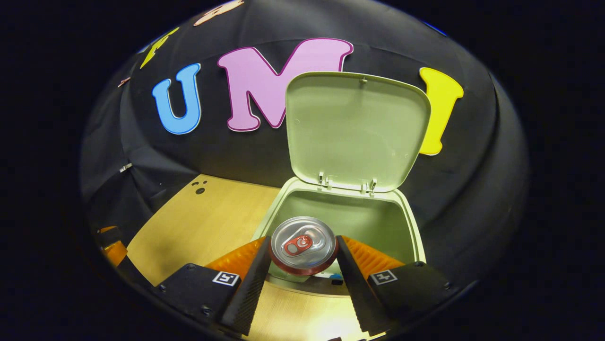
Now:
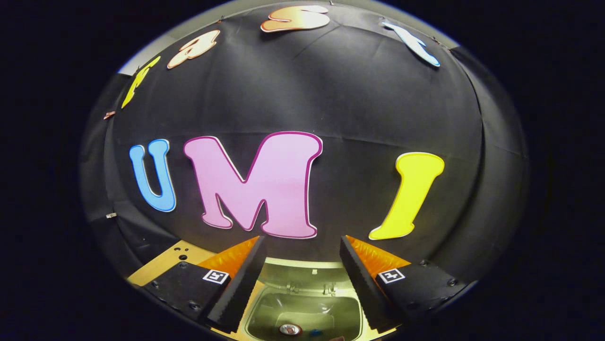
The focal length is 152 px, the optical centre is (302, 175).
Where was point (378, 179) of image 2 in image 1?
[404, 81]
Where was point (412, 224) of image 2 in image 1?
[440, 142]
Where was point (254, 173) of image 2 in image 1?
[288, 67]
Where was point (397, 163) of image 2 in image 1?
[421, 71]
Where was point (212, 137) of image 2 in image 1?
[249, 47]
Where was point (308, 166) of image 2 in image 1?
[341, 60]
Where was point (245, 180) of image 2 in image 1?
[279, 73]
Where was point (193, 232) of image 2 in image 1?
[214, 154]
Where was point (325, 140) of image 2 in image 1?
[354, 46]
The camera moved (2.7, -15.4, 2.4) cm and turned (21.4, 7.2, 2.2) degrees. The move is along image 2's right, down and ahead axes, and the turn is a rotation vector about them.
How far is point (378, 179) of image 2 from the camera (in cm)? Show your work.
In image 1: (404, 81)
Lens distortion: too large to triangulate
Estimated depth: about 29.3 cm
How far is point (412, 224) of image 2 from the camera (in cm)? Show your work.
In image 1: (440, 142)
Lens distortion: too large to triangulate
Estimated depth: about 33.1 cm
